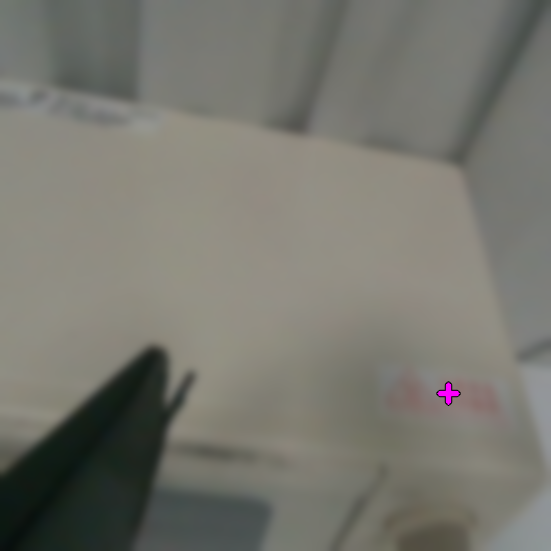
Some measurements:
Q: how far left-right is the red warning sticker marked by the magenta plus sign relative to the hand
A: Right by 0.04 meters.
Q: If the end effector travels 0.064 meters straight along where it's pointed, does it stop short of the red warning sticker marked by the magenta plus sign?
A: Yes.
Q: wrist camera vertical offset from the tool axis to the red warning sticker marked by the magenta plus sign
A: Down by 0.10 meters.
